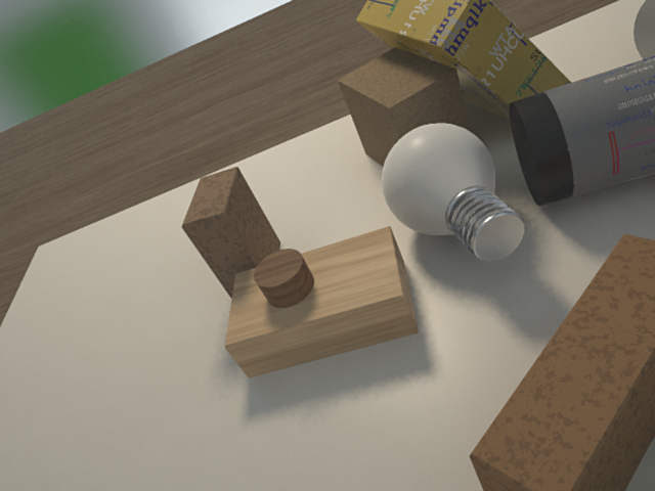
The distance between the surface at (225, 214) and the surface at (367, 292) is 8.5 cm.
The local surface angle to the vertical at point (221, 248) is 0 deg.
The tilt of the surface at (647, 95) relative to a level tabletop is 35 deg.
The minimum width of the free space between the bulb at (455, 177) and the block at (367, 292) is 0.7 cm.
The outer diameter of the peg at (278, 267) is 2.5 cm.
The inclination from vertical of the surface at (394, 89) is 90 deg.
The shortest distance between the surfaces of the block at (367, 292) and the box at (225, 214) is 0.5 cm.
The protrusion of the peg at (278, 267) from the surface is 1.5 cm.
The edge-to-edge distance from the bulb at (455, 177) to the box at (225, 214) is 7.6 cm.
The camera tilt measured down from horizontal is 37 deg.
